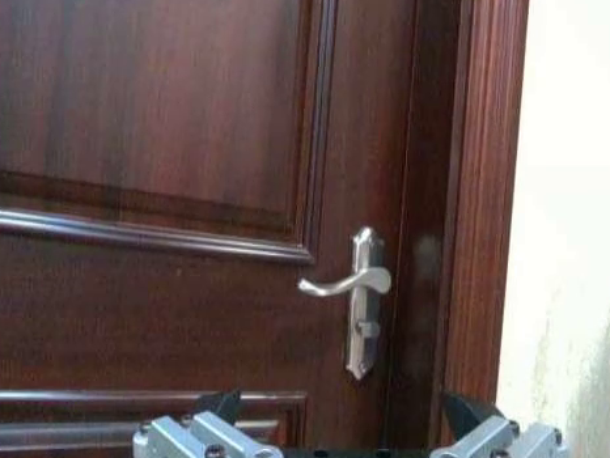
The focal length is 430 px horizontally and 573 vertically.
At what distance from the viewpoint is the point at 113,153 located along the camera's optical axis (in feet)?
1.504

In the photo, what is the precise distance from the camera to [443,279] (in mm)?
476

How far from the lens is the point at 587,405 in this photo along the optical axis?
1.776ft

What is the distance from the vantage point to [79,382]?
448 millimetres

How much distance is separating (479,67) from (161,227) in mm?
377

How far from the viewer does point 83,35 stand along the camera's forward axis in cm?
45.0

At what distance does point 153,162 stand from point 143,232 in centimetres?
5.8

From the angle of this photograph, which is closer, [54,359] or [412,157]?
[54,359]

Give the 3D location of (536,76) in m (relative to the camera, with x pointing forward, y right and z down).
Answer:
(0.507, 0.282, -0.139)

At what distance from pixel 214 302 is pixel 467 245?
0.292 meters

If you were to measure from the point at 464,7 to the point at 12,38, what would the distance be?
47.2 centimetres

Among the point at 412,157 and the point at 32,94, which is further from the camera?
the point at 412,157

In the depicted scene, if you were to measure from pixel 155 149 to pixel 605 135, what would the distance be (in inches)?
22.25

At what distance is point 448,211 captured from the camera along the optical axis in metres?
0.475

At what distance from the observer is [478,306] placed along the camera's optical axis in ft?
1.515

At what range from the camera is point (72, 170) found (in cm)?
44.7

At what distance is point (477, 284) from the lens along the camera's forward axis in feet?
1.516

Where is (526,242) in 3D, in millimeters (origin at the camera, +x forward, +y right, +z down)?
(507, 275, 13)

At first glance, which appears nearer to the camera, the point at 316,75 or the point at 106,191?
the point at 106,191

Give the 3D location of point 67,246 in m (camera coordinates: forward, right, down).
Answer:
(0.445, -0.243, 0.014)

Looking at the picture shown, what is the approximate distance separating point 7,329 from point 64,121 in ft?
0.546
